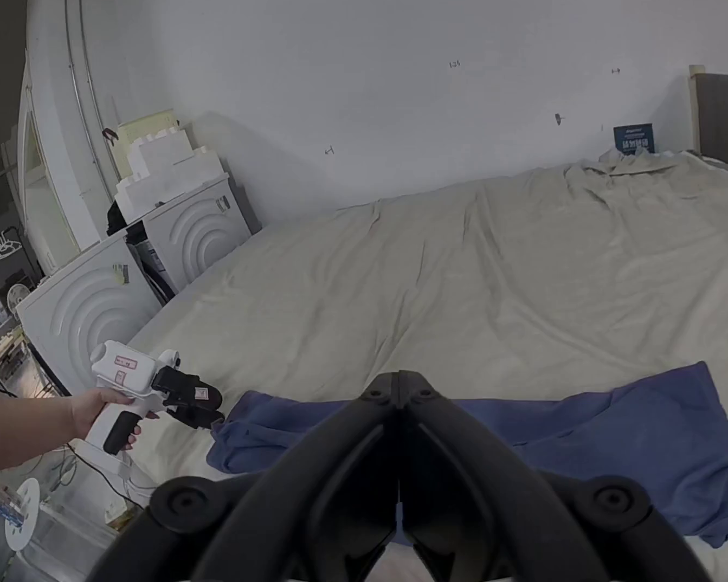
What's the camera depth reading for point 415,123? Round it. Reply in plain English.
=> Seen from the camera, point 415,123 lies at a depth of 108 cm.
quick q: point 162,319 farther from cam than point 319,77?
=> No.
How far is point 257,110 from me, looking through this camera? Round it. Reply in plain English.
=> In camera coordinates, point 257,110 has a depth of 131 cm.
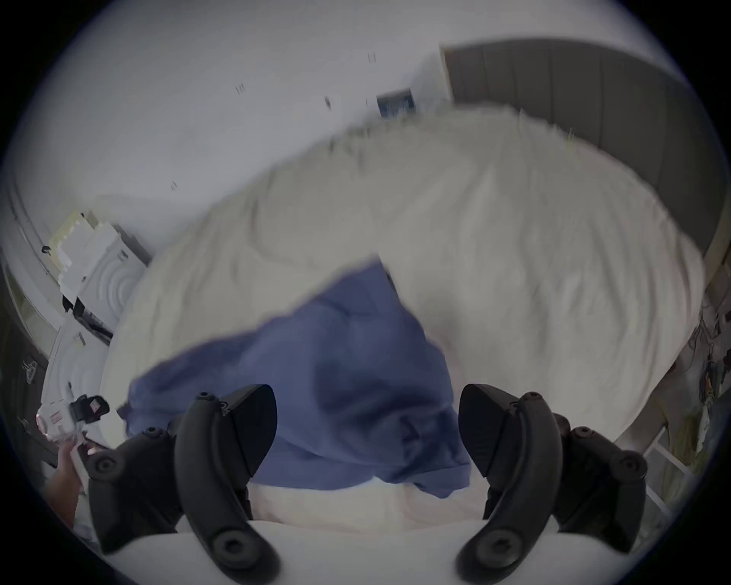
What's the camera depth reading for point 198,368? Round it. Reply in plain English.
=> Seen from the camera, point 198,368 lies at a depth of 25 cm.
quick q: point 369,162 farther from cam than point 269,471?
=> Yes.
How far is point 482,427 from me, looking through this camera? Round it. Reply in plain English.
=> In camera coordinates, point 482,427 has a depth of 8 cm.
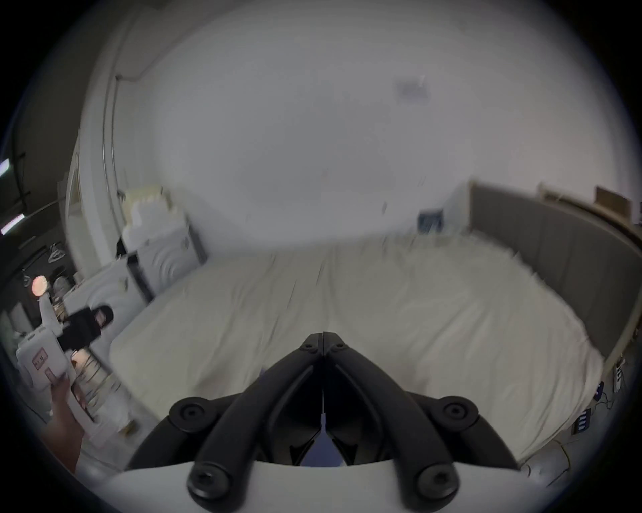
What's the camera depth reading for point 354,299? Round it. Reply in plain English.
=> Seen from the camera, point 354,299 lies at a depth of 61 cm.
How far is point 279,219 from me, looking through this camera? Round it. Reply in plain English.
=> In camera coordinates, point 279,219 has a depth of 133 cm.
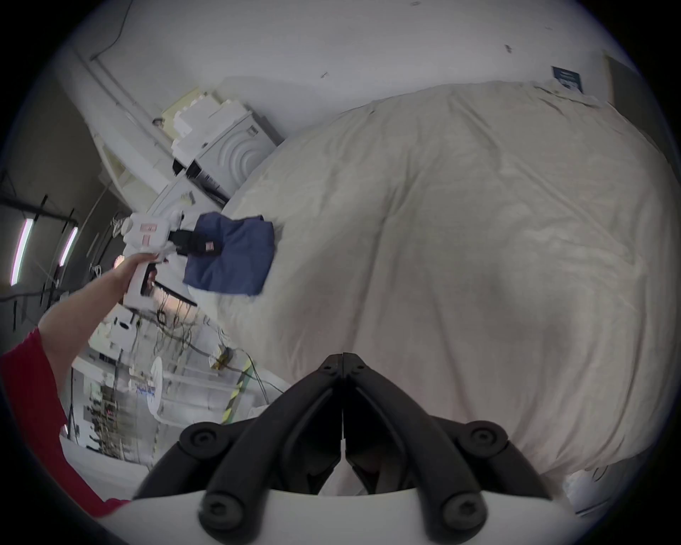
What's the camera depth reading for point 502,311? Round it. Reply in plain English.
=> Seen from the camera, point 502,311 lies at a depth of 16 cm.
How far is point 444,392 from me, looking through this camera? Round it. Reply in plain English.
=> In camera coordinates, point 444,392 has a depth of 15 cm.
